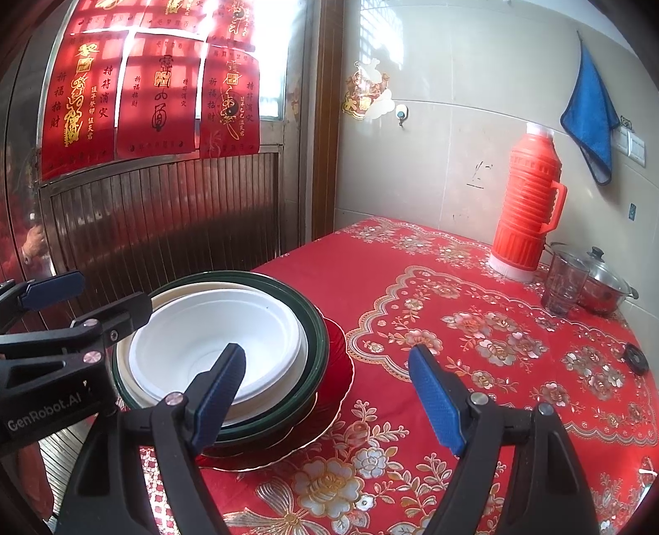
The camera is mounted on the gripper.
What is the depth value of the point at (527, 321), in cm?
About 31.7 cm

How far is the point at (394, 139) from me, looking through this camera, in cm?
About 70.3 cm

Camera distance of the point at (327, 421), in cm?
About 14.5 cm

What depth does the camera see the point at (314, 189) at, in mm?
About 808 mm

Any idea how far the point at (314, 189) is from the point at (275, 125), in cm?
About 25.1 cm

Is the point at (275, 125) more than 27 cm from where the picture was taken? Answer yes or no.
Yes

